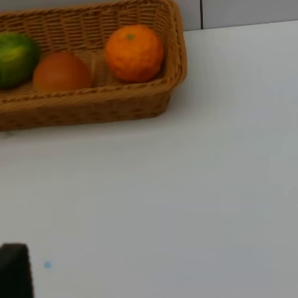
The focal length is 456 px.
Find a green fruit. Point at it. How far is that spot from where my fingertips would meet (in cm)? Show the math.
Where the fingertips would meet: pixel (189, 264), depth ≈ 12.0 cm
Green fruit: pixel (3, 58), depth ≈ 56.9 cm
Ahead = object depth − fingertip depth = 56.9 − 12.0 = 44.9 cm
Right of the fingertips ≈ -21.2 cm
Down from the fingertips ≈ -14.0 cm
Total distance = √(ahead² + right² + down²) = √(44.9² + (-21.2)² + (-14.0)²) = 51.6 cm
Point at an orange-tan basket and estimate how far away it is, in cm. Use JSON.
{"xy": [66, 108], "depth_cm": 52.9}
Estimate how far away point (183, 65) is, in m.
0.529
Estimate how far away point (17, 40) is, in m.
0.583
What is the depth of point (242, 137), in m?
0.538
